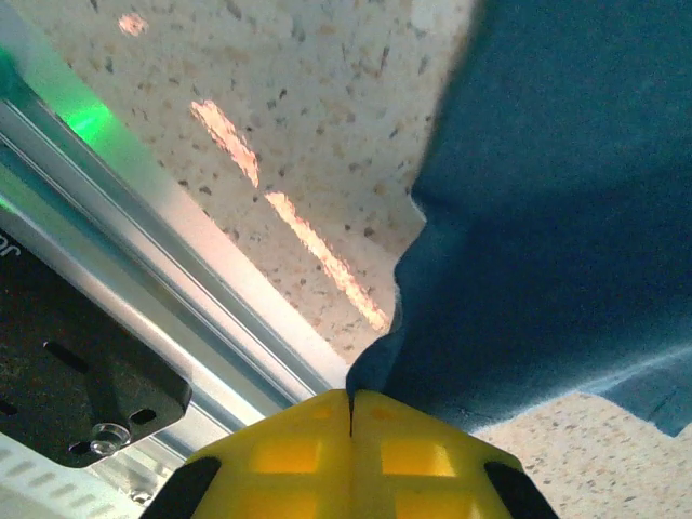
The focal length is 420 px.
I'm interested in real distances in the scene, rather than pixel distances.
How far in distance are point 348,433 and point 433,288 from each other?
6.5 centimetres

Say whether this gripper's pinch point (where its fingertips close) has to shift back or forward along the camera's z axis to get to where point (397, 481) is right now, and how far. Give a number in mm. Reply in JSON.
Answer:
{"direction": "back", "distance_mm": 35}

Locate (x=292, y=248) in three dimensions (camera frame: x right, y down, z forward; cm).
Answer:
(-1.6, -0.3, 12.8)

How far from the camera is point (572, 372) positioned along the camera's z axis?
0.429 feet

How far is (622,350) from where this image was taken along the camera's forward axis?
5.04 inches

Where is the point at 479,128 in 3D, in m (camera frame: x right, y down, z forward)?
(0.035, -0.034, 0.109)

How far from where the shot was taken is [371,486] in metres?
0.06

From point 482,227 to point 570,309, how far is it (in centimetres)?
3.7

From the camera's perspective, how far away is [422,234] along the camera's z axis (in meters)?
0.12

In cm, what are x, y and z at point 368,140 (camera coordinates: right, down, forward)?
(0.6, -3.1, 11.1)

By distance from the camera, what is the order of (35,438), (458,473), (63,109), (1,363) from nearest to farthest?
(458,473), (63,109), (1,363), (35,438)

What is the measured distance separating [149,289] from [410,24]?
4.71 inches

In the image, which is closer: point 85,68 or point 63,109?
point 85,68

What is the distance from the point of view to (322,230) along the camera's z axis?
4.92 inches

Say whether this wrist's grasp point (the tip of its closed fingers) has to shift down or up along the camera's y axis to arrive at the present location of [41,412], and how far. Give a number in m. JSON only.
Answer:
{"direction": "down", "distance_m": 0.024}

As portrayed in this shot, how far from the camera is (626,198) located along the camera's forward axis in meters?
0.12

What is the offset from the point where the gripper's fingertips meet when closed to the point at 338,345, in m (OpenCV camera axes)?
(-0.004, -0.004, 0.057)

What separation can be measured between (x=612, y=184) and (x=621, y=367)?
5.8 cm

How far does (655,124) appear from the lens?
10.8 cm

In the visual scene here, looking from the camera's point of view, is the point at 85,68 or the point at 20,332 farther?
the point at 20,332

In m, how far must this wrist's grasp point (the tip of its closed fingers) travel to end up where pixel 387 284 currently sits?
0.05

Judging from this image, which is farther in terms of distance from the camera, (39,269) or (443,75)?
(39,269)

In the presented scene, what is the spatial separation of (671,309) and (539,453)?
0.10 meters

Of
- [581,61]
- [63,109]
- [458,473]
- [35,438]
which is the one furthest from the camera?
[35,438]

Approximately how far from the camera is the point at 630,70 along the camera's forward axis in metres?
0.10

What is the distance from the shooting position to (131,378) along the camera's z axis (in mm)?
150
